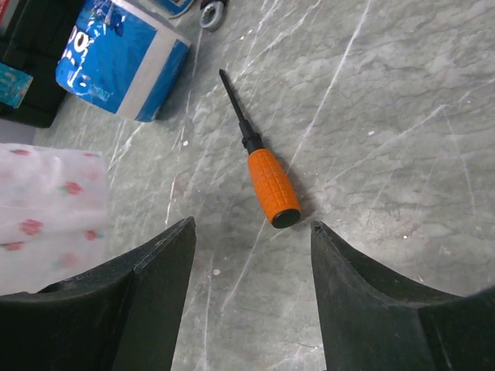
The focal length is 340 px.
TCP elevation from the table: 100 millimetres.
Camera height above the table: 214 millimetres.
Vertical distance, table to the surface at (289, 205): 23 millimetres.
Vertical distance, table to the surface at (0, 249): 159 millimetres.
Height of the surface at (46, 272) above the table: 136 millimetres.
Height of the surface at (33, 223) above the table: 147 millimetres.
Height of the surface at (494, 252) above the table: 0 millimetres.
